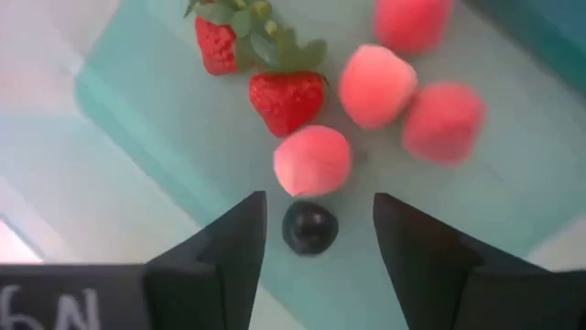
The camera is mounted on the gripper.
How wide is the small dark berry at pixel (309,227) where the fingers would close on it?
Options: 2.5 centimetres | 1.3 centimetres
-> 2.5 centimetres
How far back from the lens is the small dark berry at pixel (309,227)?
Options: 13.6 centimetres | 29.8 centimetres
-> 13.6 centimetres
